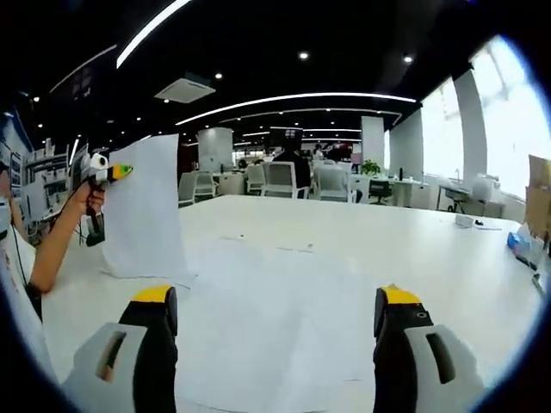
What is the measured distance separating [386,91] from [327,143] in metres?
2.685

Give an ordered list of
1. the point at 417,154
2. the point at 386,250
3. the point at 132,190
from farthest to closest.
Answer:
1. the point at 417,154
2. the point at 386,250
3. the point at 132,190

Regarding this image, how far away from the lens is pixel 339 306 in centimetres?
23.8

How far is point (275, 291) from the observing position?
0.286 meters

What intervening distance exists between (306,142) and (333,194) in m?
3.912

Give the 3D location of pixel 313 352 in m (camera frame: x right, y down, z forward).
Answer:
(0.045, 0.171, 0.162)

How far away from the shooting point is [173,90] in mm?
2457

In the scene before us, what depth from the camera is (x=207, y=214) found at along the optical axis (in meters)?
0.759

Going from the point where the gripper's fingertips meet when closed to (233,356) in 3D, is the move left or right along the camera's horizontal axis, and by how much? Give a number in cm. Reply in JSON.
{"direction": "left", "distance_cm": 6.1}

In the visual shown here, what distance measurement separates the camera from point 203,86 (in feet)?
8.510

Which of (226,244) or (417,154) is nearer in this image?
(226,244)

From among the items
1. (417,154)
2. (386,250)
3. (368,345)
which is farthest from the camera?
(417,154)

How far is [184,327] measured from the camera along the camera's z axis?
0.624 ft

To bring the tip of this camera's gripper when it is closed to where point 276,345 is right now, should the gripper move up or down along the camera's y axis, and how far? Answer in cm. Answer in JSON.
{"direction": "down", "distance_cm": 11.2}

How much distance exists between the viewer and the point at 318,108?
4857 millimetres

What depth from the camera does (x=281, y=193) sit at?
2.255 metres

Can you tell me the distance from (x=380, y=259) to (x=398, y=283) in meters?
0.099

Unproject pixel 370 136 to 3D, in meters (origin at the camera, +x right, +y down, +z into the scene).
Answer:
(2.961, -2.279, 4.793)

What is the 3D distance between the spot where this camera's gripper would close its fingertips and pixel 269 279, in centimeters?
20.7

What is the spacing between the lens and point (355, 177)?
2.784m

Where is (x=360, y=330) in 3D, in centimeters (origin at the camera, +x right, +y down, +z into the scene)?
(11.3, 16.4, 18.3)

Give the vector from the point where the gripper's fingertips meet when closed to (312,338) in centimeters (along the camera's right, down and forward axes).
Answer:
(3.6, 11.0, 5.7)

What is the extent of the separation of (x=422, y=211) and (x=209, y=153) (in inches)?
233.64

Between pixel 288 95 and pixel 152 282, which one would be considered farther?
pixel 288 95

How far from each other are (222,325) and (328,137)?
20.174ft

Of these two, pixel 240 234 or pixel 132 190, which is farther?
pixel 240 234

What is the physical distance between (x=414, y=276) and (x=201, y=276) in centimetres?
43.1
